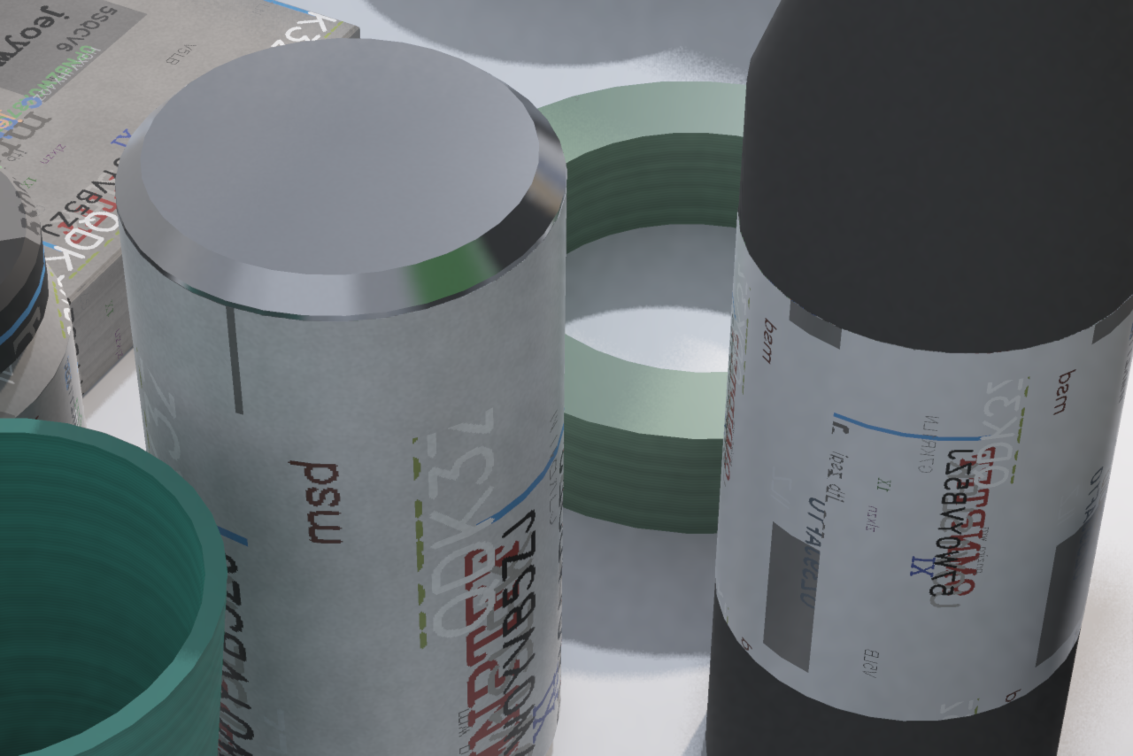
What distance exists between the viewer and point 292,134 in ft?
1.330

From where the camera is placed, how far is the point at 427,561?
0.415m

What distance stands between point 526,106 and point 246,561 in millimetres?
80

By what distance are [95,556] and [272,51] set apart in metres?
0.081

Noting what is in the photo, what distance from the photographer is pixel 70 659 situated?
42.1cm

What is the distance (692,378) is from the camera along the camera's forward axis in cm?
51.5

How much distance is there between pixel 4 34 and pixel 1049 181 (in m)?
0.300

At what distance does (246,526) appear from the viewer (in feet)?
1.349

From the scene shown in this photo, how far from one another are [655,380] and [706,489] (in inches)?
0.89

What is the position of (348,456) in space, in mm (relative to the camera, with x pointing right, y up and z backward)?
(-31, -11, -398)

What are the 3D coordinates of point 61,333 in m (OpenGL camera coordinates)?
(-0.081, 0.007, -0.443)

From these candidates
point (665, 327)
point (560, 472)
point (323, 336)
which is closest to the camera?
point (323, 336)

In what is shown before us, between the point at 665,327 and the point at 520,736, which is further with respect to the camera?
the point at 665,327

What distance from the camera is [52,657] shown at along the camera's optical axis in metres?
0.421

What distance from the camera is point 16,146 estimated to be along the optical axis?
56.6 cm

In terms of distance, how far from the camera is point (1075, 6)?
35.7 centimetres

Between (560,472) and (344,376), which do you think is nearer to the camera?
(344,376)

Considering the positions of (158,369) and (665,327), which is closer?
(158,369)

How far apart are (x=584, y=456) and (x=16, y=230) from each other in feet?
0.411

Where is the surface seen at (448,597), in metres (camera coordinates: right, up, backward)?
(-0.018, -0.034, -0.422)

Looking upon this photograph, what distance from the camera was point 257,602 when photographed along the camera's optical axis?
0.421 metres

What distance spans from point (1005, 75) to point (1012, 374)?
0.047 m

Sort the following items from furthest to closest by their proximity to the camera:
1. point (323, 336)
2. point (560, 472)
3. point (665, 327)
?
point (665, 327), point (560, 472), point (323, 336)
